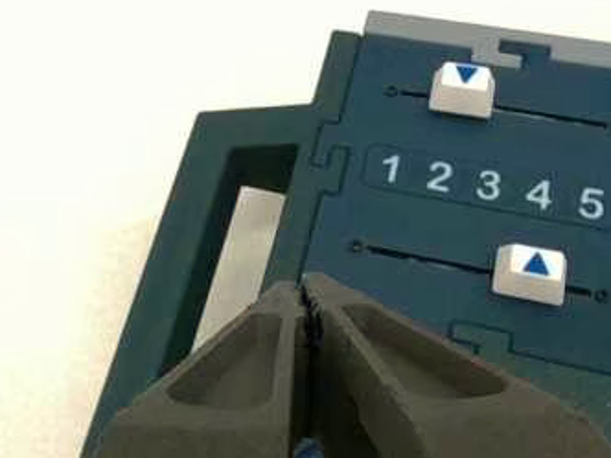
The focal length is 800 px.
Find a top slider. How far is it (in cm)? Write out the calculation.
Pixel: (464, 87)
Edge pixels: (432, 84), (494, 94)
Size in pixels = sqrt((494 - 432)^2 + (94 - 84)^2) = 63 px
Real size: about 1.9 cm
Depth = focal length * real size / size in pixels = 800 * 1.9 / 63 = 24.1 cm
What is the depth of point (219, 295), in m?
0.328
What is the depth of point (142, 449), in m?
0.078
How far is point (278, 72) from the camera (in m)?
0.383
